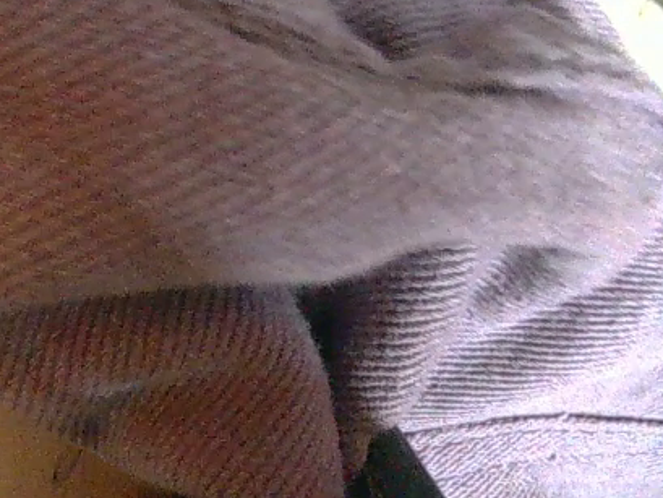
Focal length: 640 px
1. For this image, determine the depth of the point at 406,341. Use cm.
8.9 cm
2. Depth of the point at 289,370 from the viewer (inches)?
3.1 in
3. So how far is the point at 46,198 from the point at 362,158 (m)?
0.035 m
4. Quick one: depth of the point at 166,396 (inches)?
3.0 in
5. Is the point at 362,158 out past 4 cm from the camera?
yep
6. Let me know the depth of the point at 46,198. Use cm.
6.5 cm
